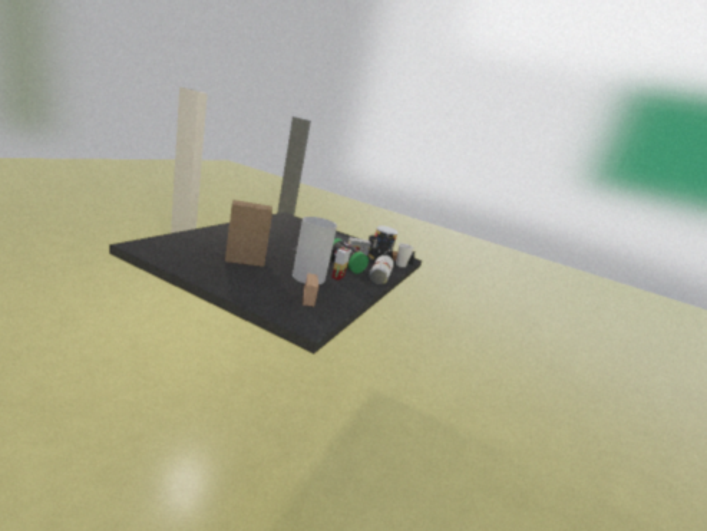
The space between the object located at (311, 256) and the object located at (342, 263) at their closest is 2.4 cm.
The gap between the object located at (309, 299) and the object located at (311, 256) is 5.5 cm.
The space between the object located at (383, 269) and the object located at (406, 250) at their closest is 9.3 cm.
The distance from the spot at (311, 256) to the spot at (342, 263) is 11.1 cm.
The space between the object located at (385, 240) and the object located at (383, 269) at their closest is 7.1 cm.
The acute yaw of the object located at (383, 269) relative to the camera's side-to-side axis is 77 degrees.
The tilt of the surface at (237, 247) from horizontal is 90 degrees.
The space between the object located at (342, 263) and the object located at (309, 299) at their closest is 13.4 cm.
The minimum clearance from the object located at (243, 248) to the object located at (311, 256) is 8.2 cm.
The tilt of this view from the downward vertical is 70 degrees.
